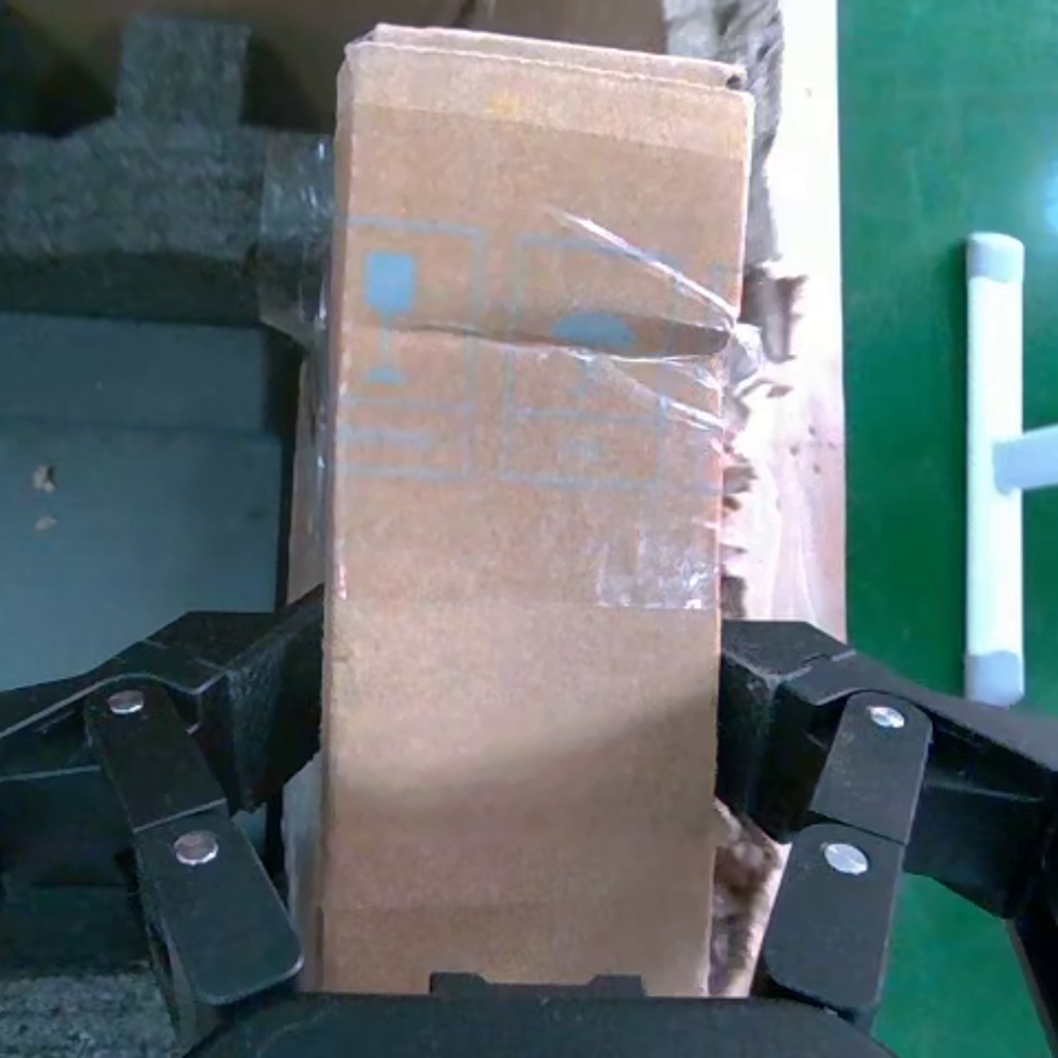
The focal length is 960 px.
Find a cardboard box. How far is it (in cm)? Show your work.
Location: (541, 159)
Edge pixels: (330, 507), (715, 523)
Apparent span = sqrt((715 - 330)**2 + (523 - 507)**2) = 385 px
Actual span ~ 5.0 cm
Depth = focal length * actual span / apparent span = 960 * 5.0 / 385 = 12.5 cm
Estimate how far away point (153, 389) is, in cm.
37.2
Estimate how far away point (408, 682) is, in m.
0.122
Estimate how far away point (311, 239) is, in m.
0.283
